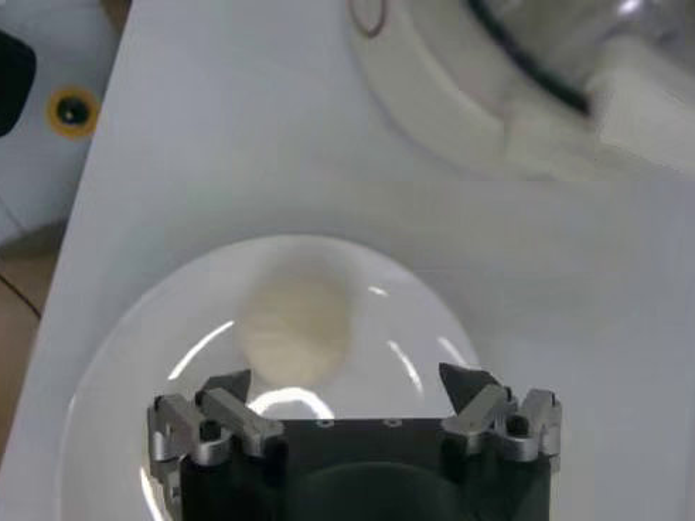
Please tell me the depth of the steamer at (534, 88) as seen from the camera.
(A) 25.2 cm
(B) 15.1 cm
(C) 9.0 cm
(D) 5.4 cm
A
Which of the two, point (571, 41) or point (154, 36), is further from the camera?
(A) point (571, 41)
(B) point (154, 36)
B
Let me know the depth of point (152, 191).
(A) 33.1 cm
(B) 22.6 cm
A
